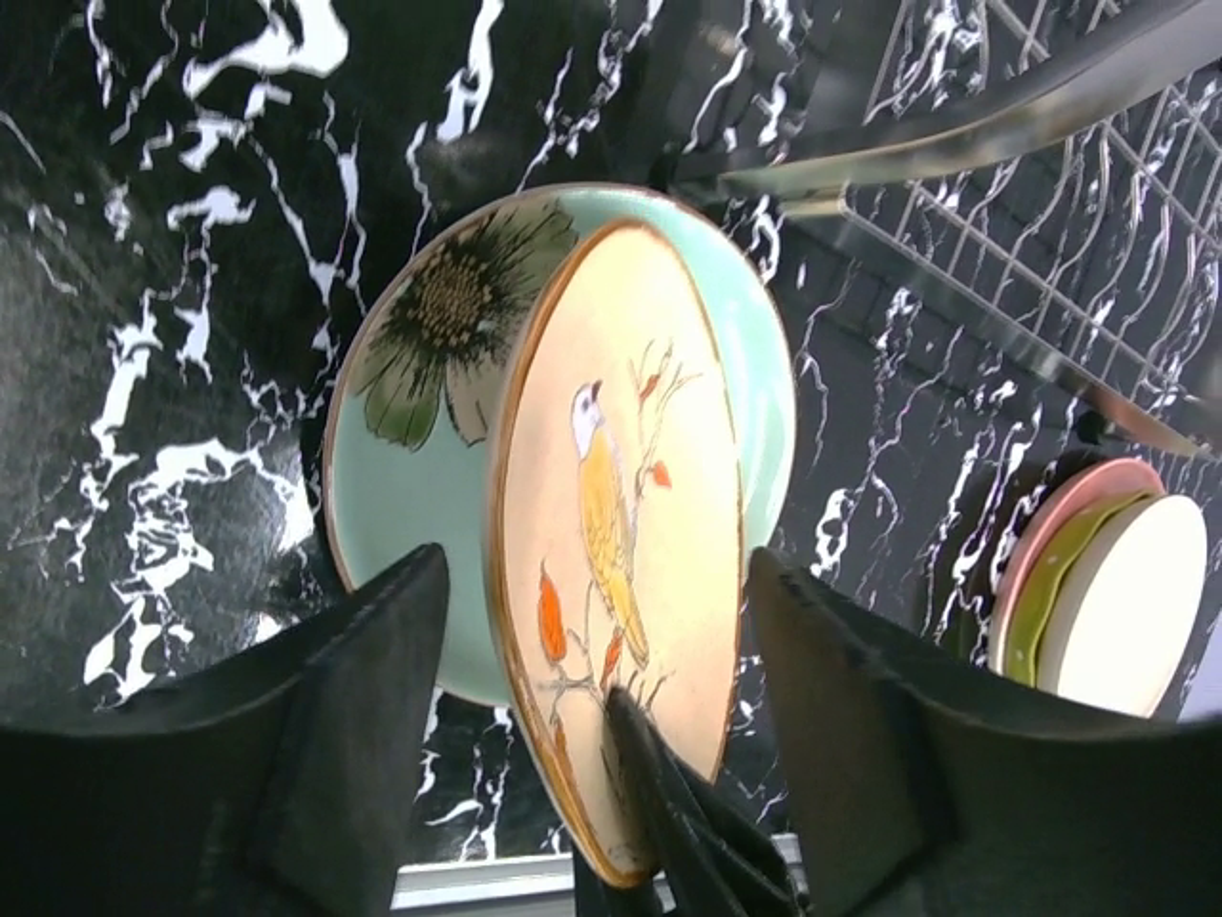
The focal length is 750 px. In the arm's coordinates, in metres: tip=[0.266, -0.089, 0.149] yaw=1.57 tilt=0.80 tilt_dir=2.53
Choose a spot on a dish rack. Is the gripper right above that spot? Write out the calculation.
Dish rack: pixel (1075, 249)
Spot straight below the gripper: (416, 444)
Gap right in the image: about 0.406 m
Gap up in the image: about 0.080 m
Image right, in the arm's axes = (cos(yaw), sin(yaw)) = (cos(1.57), sin(1.57)) = (0.001, 1.000)
Image up, in the arm's axes = (-sin(yaw), cos(yaw)) = (-1.000, 0.001)
Move = gap right * image right + gap up * image up = 0.406 * (0.001, 1.000) + 0.080 * (-1.000, 0.001) = (-0.080, 0.406) m
Target = tip + move = (0.266, -0.089) + (-0.080, 0.406) = (0.186, 0.317) m
Length of the move = sqrt((-0.080)^2 + 0.406^2) = 0.414 m
Lined up (within 0.02 m)? 0.414 >= 0.02, so no
